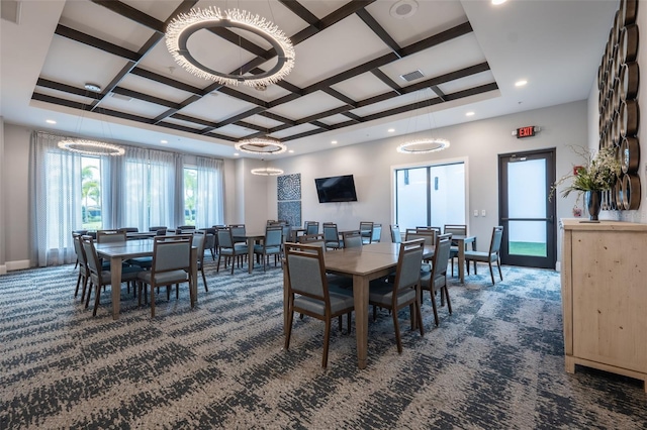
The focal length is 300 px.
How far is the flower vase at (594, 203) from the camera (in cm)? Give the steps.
Edge pixels: (593, 189), (593, 221)
Actual size ≈ 26.5 cm
Size in pixels = 221 − 189 = 32 px
Depth = focal length × actual size / size in pixels = 300 × 26.5 / 32 = 248.4 cm
